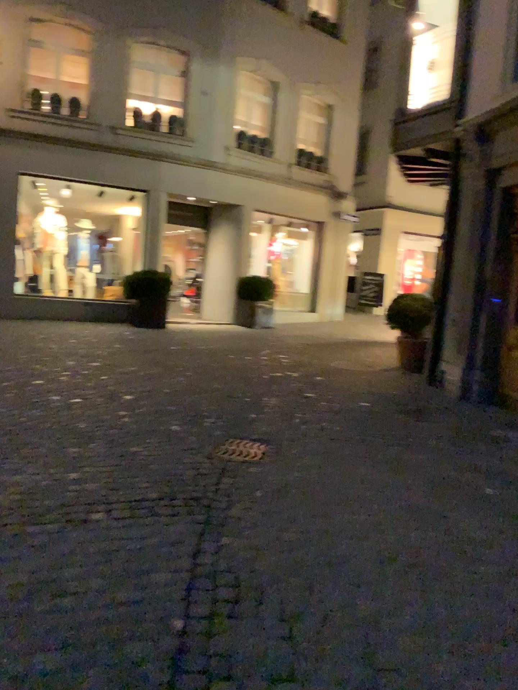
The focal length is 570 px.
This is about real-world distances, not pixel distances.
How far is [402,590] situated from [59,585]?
1438 mm

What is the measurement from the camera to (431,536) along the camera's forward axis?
119 inches

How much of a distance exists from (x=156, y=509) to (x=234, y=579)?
80 cm

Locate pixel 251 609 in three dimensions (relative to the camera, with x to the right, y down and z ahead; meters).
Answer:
(-0.03, 1.08, 2.28)

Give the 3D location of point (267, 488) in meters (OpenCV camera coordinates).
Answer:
(0.06, 0.95, 3.61)

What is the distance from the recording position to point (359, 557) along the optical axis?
2.75m

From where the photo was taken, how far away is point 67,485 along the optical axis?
10.9 feet

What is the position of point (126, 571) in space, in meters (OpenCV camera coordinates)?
(-0.57, 1.01, 2.48)

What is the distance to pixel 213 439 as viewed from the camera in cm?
456

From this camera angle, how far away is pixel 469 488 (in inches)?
148

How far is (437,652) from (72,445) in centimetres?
277

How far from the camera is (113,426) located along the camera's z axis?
181 inches

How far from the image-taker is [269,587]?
96.2 inches

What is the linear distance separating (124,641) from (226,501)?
1365 millimetres

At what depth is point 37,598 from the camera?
221cm

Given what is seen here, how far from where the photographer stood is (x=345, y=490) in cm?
362
